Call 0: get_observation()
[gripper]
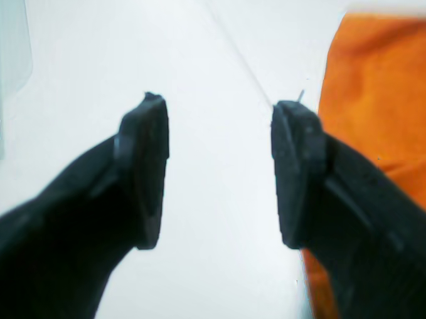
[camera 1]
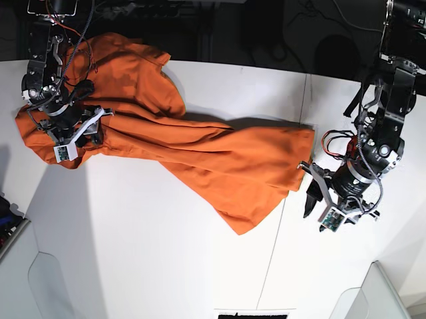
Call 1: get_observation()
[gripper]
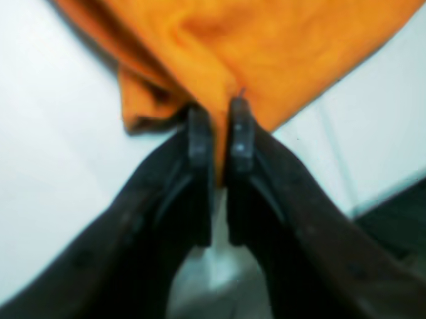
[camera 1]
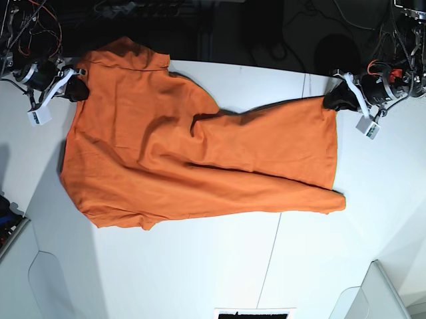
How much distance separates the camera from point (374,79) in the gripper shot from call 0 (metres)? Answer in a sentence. The camera is separated from point (374,79) in the gripper shot from call 0 by 0.269 metres.
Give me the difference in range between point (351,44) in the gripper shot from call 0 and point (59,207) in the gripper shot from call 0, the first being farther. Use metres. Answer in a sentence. Subtracting the depth of point (59,207) in the gripper shot from call 0 from that of point (351,44) in the gripper shot from call 0 gives 0.218 metres.
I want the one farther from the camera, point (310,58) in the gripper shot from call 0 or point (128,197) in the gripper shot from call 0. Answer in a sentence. Between point (310,58) in the gripper shot from call 0 and point (128,197) in the gripper shot from call 0, the object deeper in the scene is point (310,58) in the gripper shot from call 0.
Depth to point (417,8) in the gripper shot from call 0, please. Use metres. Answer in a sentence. Point (417,8) in the gripper shot from call 0 lies at roughly 0.276 metres from the camera.
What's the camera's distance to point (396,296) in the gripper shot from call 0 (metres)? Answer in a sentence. The scene depth at point (396,296) in the gripper shot from call 0 is 0.062 metres.
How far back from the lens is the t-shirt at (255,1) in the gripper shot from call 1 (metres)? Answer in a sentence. Seen from the camera, the t-shirt at (255,1) in the gripper shot from call 1 lies at a depth of 0.127 metres.
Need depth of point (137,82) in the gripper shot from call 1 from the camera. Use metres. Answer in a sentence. The camera is separated from point (137,82) in the gripper shot from call 1 by 0.114 metres.
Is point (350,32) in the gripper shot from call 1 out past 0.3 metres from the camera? No.
